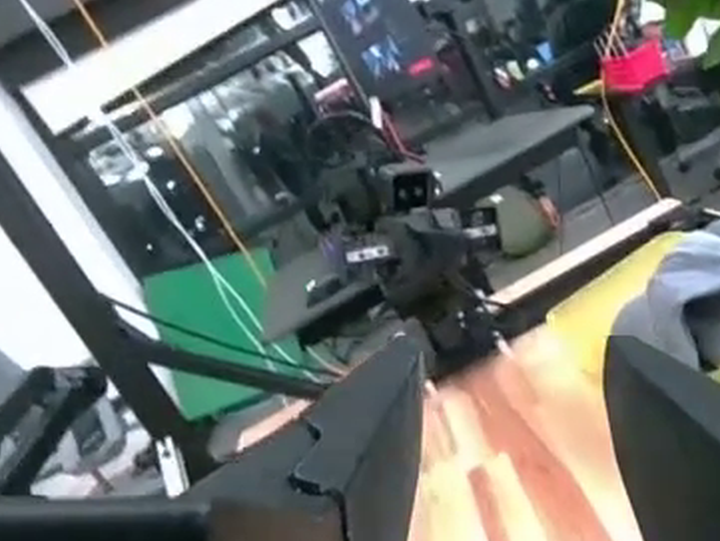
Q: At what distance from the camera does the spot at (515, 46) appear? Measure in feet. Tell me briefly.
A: About 13.0 ft from the camera.
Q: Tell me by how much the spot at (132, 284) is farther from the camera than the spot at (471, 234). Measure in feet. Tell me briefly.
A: Around 10.5 ft deeper.
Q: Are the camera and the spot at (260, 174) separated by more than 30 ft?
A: no
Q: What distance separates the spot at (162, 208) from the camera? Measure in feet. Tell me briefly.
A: Looks like 12.7 ft.
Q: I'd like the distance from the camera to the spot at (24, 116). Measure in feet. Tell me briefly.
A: Depth: 11.9 ft.
